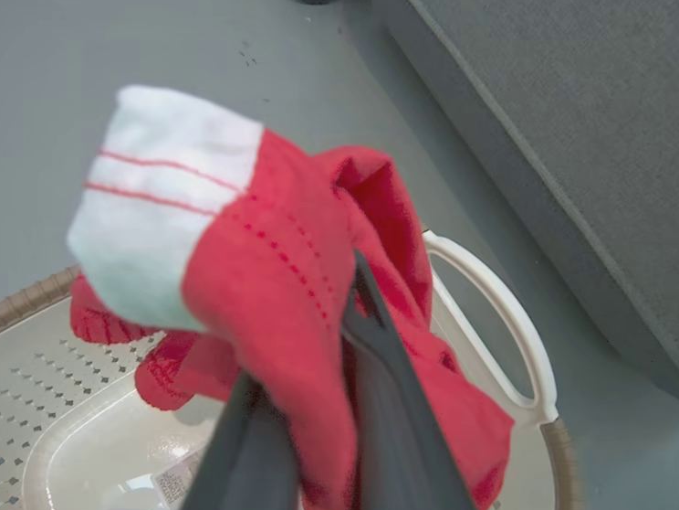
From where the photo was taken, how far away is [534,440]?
0.804 feet

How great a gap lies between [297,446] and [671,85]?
30.2cm

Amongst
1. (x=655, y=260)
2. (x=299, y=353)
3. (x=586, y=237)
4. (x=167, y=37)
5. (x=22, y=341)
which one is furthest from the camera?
(x=167, y=37)

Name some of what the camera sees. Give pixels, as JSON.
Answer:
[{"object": "white striped panel", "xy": [151, 216]}]

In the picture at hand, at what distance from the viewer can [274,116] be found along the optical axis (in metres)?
0.450

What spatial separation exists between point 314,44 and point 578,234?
13.40 inches

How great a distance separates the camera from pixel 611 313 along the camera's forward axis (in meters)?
0.372

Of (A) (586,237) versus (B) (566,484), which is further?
(A) (586,237)

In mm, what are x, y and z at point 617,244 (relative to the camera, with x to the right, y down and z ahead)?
(198, -8, 326)

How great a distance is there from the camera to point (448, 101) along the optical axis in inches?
16.81

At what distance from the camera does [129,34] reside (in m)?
0.441

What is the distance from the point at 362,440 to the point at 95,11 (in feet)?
1.755

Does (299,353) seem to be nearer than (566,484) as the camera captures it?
Yes

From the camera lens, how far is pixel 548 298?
455 millimetres

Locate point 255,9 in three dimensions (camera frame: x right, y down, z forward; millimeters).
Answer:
(-95, -281, 497)

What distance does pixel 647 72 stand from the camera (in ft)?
0.870

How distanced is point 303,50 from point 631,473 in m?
0.525

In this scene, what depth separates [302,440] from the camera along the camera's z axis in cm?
6.6
